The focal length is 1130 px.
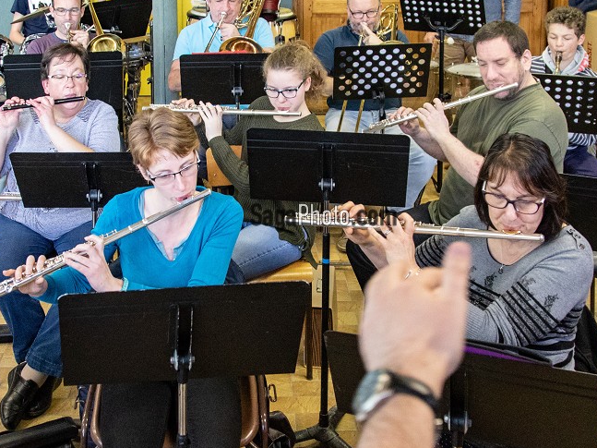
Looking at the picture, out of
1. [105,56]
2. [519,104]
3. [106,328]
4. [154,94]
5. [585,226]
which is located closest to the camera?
[106,328]

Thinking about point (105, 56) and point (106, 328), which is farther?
point (105, 56)

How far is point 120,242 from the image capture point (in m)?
3.37

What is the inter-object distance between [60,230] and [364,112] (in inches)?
81.2

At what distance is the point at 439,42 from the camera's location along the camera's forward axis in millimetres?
7007

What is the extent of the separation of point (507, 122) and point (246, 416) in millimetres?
1731

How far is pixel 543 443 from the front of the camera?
8.22ft

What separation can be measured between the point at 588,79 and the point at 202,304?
100.0 inches

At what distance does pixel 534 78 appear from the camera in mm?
4567

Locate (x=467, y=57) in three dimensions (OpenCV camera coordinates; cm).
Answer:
(116, -114, 767)

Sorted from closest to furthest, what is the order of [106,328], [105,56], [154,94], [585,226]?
[106,328] → [585,226] → [105,56] → [154,94]

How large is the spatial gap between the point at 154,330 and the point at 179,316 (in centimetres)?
7

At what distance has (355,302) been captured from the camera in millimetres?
5123

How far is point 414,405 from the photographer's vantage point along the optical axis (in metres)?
0.89

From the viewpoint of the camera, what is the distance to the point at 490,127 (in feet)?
14.4

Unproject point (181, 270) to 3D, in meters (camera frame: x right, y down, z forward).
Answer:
(-0.34, 0.14, 3.32)

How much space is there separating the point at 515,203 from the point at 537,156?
147 millimetres

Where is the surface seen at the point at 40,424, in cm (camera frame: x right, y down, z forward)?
(-89, 69, 391)

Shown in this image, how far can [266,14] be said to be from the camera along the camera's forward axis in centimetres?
839

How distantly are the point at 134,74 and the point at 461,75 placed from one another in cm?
234

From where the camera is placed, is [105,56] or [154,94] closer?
[105,56]

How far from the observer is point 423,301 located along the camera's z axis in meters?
0.92

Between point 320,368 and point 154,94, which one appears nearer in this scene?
point 320,368
